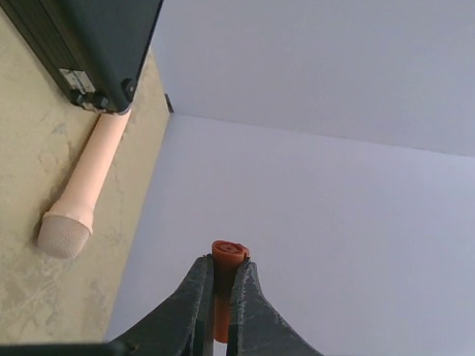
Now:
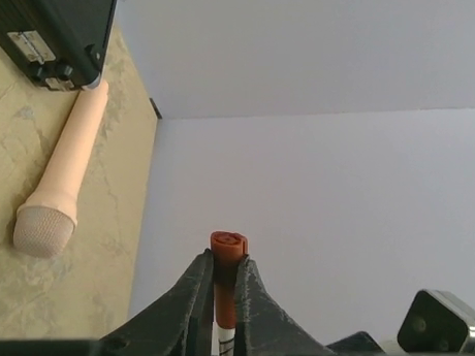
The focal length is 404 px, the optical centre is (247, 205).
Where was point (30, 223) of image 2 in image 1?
[54, 230]
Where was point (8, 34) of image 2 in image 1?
[60, 69]
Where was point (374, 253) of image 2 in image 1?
[344, 275]
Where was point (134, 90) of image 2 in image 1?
[153, 91]
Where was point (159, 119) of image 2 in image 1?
[171, 113]
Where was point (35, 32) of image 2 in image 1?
[83, 72]
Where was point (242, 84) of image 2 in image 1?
[253, 98]
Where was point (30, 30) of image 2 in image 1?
[79, 70]
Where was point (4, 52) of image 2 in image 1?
[52, 79]
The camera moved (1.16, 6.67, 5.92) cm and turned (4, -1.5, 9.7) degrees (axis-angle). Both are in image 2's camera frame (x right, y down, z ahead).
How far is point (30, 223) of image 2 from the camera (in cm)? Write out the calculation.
In image 1: (54, 230)
Lens distortion: small
With the camera's turn undone = (54, 230) rotated by (-4, 1.5, -9.7) degrees = (74, 289)
Shift in y = 289 - 223 = 66 px
Pixels from centre = 289 - 205 = 84 px
Depth = (focal length * move down - pixels from centre * move ahead) / shift = (404 * 6.67 - 84 * 5.92) / 66 = (2694.68 - 497.28) / 66 = 2197.4 / 66 = 33.3 cm
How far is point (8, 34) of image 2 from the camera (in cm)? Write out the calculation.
In image 1: (60, 69)
Lens distortion: small
With the camera's turn undone = (60, 69) rotated by (-4, 1.5, -9.7) degrees = (59, 132)
Shift in y = 132 - 34 = 98 px
Pixels from centre = 132 - 205 = -73 px
Depth = (focal length * move down - pixels from centre * move ahead) / shift = (404 * 6.67 - (-73) * 5.92) / 98 = (2694.68 - (-432.16)) / 98 = 3126.84 / 98 = 31.9 cm
